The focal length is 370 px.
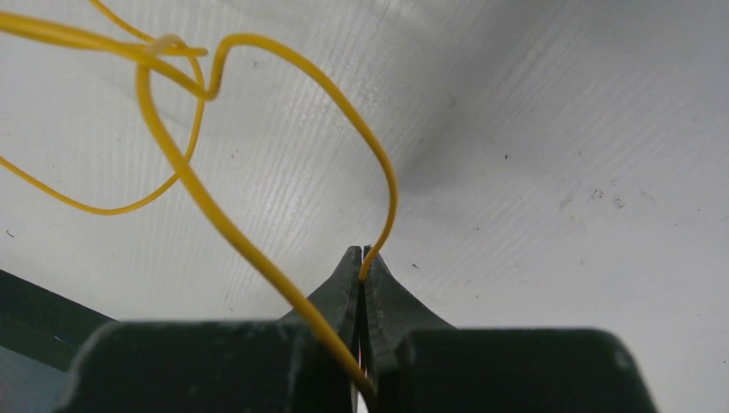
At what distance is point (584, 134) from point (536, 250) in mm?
57

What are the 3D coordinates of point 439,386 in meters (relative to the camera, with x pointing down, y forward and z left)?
(0.014, 0.030, -0.006)

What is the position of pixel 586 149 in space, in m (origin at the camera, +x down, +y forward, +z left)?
(-0.022, 0.136, -0.082)

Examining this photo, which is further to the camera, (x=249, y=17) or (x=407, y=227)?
(x=407, y=227)

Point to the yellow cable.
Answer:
(182, 171)

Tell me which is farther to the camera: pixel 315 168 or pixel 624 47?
pixel 315 168

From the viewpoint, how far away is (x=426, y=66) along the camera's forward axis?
0.130 m

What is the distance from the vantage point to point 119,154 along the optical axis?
0.179m

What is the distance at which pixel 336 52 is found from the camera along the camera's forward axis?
13.3 centimetres

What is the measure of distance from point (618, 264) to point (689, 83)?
0.079m

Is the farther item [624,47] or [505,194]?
[505,194]

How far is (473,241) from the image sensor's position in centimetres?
17.0

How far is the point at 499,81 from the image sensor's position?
128 millimetres

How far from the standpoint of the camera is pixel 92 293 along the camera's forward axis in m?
0.257

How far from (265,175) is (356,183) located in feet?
0.140

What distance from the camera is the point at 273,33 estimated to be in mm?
133

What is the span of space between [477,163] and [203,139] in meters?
0.119

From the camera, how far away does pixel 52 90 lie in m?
0.165
